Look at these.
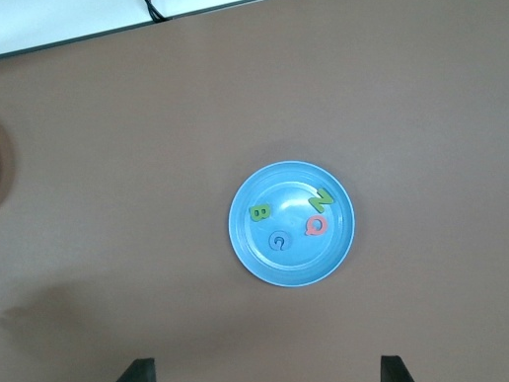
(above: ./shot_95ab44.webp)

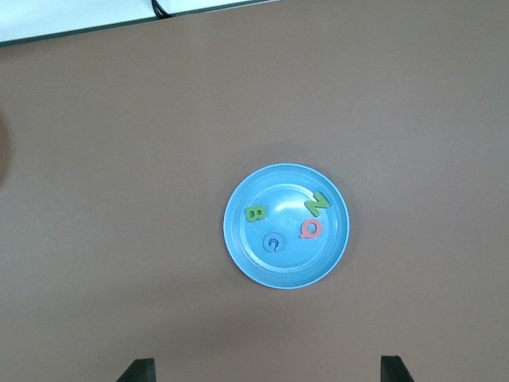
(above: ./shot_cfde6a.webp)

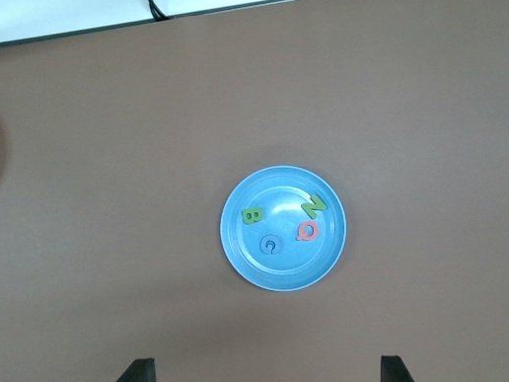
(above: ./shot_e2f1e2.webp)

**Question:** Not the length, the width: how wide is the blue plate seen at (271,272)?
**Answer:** 7.8 in

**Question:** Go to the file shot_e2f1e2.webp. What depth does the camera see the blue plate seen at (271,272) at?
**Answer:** 24.2 in

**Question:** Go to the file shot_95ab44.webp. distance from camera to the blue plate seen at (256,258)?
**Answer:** 24.2 in

